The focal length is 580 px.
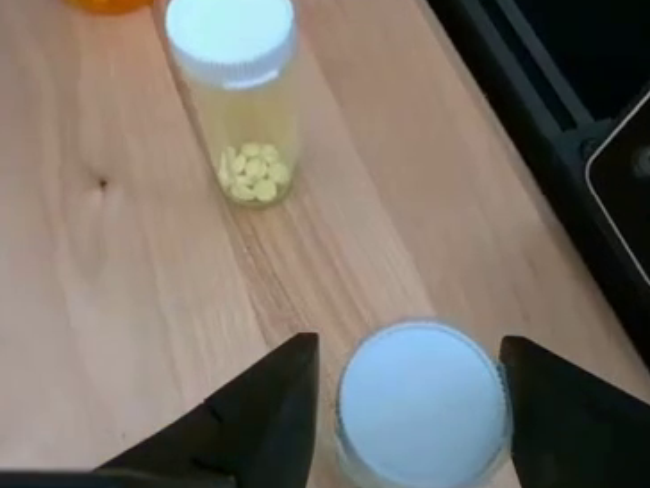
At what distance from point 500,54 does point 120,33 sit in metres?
0.131

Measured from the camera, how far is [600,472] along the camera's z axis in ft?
0.220

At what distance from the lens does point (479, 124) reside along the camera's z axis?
0.190 m

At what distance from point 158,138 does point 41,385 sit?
3.15 inches

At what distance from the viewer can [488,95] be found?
0.655ft

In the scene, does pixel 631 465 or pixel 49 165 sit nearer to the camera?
pixel 631 465

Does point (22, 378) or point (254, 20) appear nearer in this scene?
point (254, 20)

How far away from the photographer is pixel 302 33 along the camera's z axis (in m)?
0.207

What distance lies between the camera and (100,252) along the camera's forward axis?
16.8 cm

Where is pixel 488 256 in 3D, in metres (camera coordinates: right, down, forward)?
(0.048, 0.004, 0.168)

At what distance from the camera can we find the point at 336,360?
0.153 meters

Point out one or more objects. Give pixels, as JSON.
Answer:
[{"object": "clear bottle", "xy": [420, 406]}]

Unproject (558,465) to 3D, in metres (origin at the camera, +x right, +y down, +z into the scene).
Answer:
(0.033, 0.031, 0.079)

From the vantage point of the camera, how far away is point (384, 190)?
0.583 feet

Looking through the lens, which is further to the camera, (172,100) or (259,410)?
(172,100)

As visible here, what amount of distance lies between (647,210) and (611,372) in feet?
0.147

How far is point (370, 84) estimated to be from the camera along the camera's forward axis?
0.197 meters

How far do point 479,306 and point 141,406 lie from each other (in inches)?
3.71
